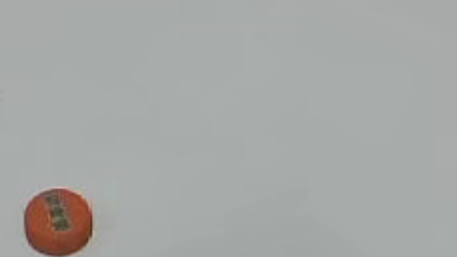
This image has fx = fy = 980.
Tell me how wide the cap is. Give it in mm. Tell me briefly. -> The estimated width of the cap is 29 millimeters.
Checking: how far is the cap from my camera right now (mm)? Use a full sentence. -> Judging by eye, the cap is 419 millimeters from the camera.
